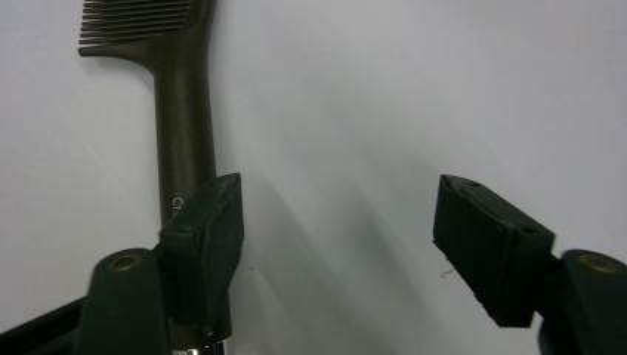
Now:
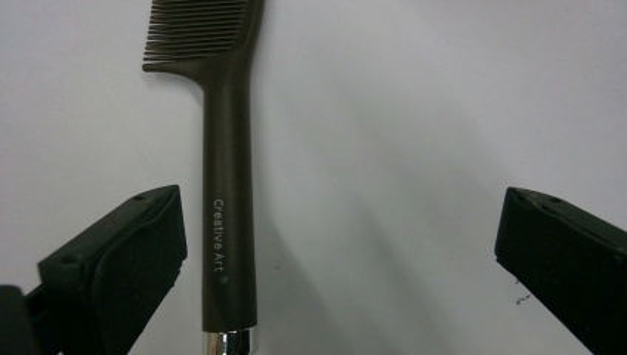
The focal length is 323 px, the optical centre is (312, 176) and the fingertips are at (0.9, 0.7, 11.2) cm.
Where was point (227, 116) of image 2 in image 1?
[181, 102]
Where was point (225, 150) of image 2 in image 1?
[182, 141]
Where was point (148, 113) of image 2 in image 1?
[90, 104]
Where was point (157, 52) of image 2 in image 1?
[95, 34]
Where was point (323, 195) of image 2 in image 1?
[293, 188]
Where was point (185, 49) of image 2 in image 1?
[128, 29]
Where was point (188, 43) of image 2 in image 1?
[131, 22]
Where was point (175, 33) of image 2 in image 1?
[115, 11]
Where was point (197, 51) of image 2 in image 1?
[142, 31]
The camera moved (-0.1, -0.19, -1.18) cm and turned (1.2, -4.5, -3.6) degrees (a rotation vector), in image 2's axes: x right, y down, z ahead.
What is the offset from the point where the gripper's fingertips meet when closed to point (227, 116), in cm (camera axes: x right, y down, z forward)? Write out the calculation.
In image 1: (181, 102)
Lens distortion: small
With the camera's turn undone = (181, 102) rotated by (-1.2, 4.5, 3.6) degrees = (215, 104)
Parallax in x = 215 - 227 = -12 px
Pixels from centre = 215 - 312 = -97 px
Depth = (focal length * move right - pixels from centre * move ahead) / parallax = (323 * (-0.1) - (-97) * (-1.18)) / (-12) = (-32.3 - 114.46) / (-12) = -146.76 / (-12) = 12.2 cm
Right of the camera = (x - centre x) * depth / focal length = (227 - 312) * 12.2 / 323 = -3.2 cm
Down from the camera = (y - centre y) * depth / focal length = (116 - 176) * 12.2 / 323 = -2.3 cm
Offset = (right, down, depth) - fingertips = (-3.2, -2.3, 12.2) - (0.9, 0.7, 11.2) = (-4.1, -3.0, 1.0) cm
Between the fingers? no
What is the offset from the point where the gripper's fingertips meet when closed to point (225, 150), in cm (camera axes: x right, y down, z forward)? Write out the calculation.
In image 1: (182, 141)
Lens distortion: small
With the camera's turn undone = (182, 141) rotated by (-1.2, 4.5, 3.6) degrees = (213, 142)
Parallax in x = 213 - 225 = -12 px
Pixels from centre = 213 - 312 = -99 px
Depth = (focal length * move right - pixels from centre * move ahead) / parallax = (323 * (-0.1) - (-99) * (-1.18)) / (-12) = (-32.3 - 116.82) / (-12) = -149.12 / (-12) = 12.4 cm
Right of the camera = (x - centre x) * depth / focal length = (225 - 312) * 12.4 / 323 = -3.3 cm
Down from the camera = (y - centre y) * depth / focal length = (150 - 176) * 12.4 / 323 = -1.0 cm
Offset = (right, down, depth) - fingertips = (-3.3, -1.0, 12.4) - (0.9, 0.7, 11.2) = (-4.2, -1.7, 1.2) cm
Between the fingers? no
